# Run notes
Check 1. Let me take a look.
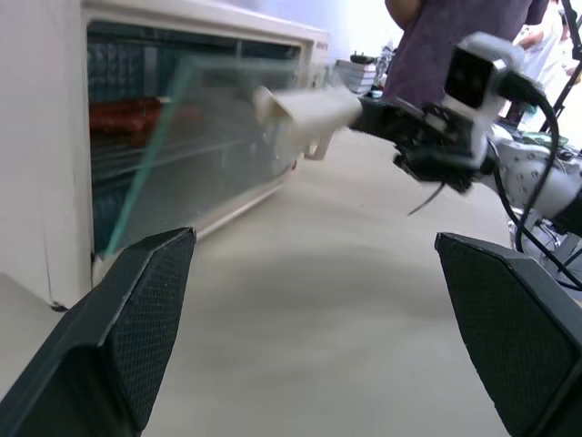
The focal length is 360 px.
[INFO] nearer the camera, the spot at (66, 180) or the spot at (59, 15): The spot at (59, 15).
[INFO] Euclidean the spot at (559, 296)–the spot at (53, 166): 22.0 cm.
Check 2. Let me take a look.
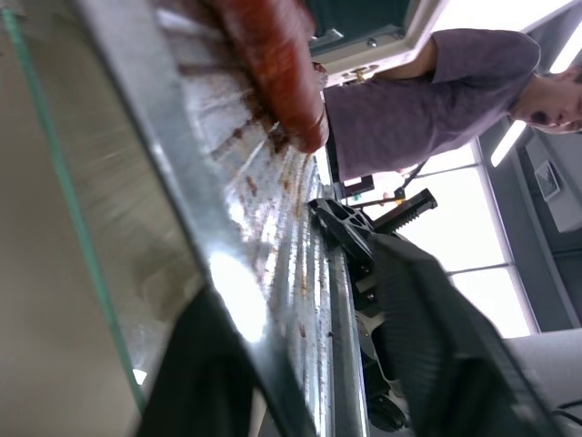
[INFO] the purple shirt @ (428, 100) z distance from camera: 93.9 cm.
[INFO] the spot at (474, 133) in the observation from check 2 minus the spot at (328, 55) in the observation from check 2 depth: 63.2 cm.
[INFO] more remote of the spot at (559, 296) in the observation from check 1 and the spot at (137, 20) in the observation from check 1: The spot at (137, 20) in the observation from check 1.
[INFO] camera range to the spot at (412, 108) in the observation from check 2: 94.1 cm.
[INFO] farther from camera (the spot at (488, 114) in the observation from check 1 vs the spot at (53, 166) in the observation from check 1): The spot at (488, 114) in the observation from check 1.
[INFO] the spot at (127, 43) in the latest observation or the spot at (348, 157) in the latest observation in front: The spot at (127, 43) in the latest observation.
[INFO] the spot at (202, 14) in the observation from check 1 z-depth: 21.6 cm.
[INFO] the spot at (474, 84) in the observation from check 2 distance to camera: 94.0 cm.
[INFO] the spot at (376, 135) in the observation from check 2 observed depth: 95.1 cm.
